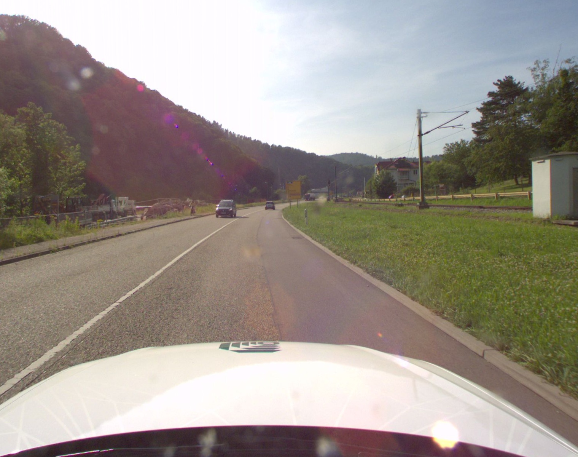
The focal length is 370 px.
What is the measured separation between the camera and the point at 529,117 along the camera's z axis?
58881mm

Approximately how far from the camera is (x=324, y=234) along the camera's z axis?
1515cm

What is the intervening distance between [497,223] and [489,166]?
4366cm

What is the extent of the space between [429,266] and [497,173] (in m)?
53.1

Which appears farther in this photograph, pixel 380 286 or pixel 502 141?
pixel 502 141

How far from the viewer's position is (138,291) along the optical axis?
639cm

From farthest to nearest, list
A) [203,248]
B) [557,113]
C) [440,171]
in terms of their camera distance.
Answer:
[440,171] > [557,113] > [203,248]

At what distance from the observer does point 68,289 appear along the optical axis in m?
6.30

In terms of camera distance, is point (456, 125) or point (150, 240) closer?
point (150, 240)

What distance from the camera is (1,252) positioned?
1023cm

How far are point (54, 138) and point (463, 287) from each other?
50063 mm

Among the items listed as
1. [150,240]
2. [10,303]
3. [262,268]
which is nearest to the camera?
[10,303]

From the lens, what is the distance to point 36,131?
1620 inches

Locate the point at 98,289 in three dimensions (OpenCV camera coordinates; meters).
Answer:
(-3.54, 1.10, 6.49)

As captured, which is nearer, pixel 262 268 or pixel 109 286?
pixel 109 286

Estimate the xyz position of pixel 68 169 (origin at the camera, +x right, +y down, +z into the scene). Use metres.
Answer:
(-32.12, -8.35, 49.44)

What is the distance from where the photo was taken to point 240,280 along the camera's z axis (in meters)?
7.57

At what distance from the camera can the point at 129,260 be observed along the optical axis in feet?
31.9

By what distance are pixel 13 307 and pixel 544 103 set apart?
68.9 metres

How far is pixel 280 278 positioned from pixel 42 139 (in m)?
49.5

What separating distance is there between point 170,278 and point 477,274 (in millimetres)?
5718

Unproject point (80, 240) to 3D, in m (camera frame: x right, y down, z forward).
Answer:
(-7.83, 0.44, 12.95)

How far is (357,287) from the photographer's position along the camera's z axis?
6924 millimetres
